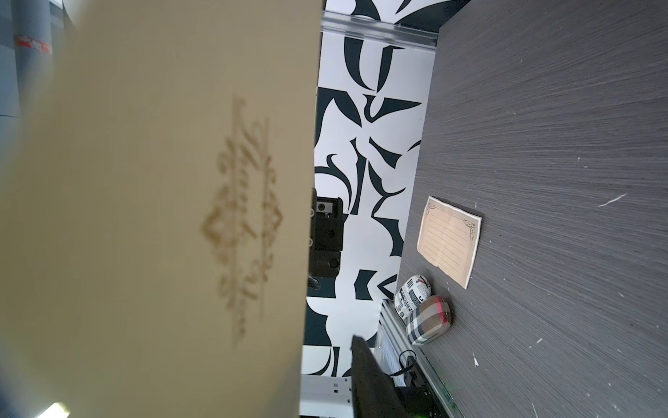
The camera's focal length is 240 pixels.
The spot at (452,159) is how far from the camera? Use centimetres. 52.1 cm
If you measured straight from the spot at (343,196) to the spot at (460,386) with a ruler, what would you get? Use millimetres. 488 mm
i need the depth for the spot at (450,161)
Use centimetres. 52.4 cm
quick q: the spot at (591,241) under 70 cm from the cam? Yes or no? Yes
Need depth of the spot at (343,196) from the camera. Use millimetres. 745 mm
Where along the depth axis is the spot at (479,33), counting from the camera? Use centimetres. 47.2 cm
